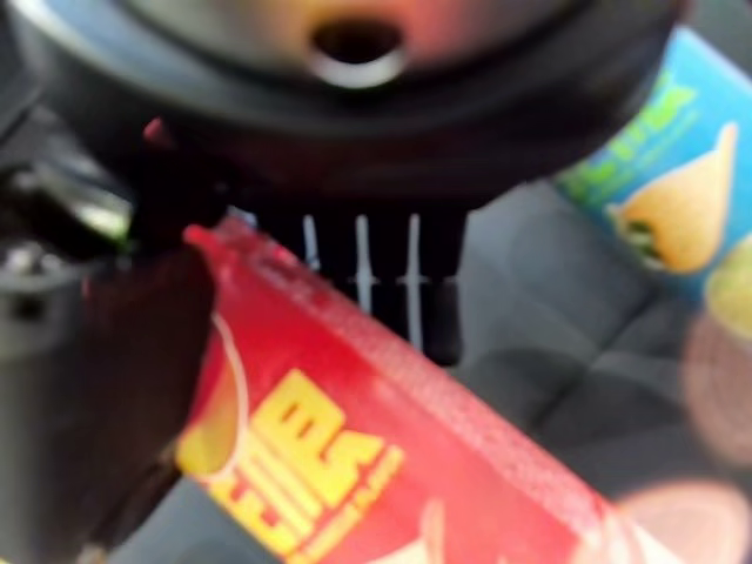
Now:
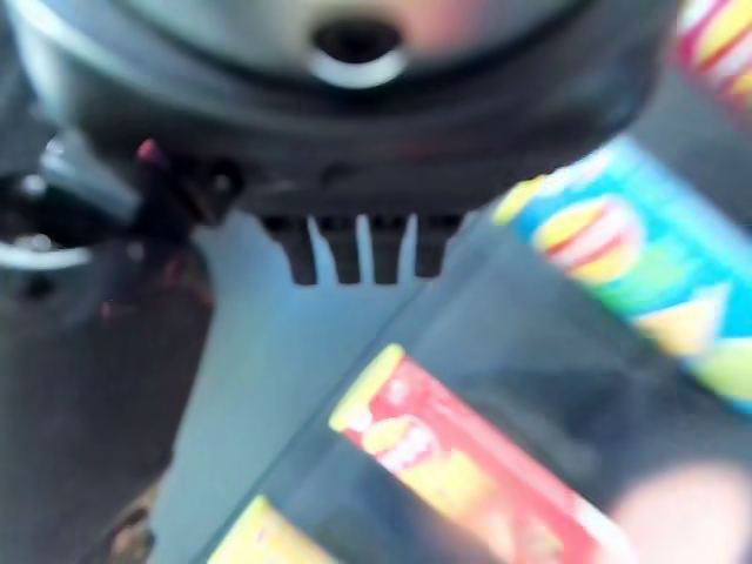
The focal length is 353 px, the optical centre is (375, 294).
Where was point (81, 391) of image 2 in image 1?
on the gripper
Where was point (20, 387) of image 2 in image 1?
on the gripper
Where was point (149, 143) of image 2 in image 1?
on the gripper
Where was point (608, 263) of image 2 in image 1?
hidden
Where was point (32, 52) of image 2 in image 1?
on the gripper
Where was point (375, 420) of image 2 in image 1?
hidden
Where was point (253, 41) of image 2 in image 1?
on the gripper
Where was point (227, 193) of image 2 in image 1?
on the gripper
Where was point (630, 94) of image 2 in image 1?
on the gripper
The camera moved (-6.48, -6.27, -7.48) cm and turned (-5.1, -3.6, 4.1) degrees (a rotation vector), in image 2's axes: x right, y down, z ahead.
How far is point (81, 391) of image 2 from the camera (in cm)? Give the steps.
In image 1: it moves with the camera, so can't triangulate
Depth ≈ 6.2 cm
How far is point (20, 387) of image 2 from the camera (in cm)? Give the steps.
In image 1: it moves with the camera, so can't triangulate
Depth ≈ 5.8 cm
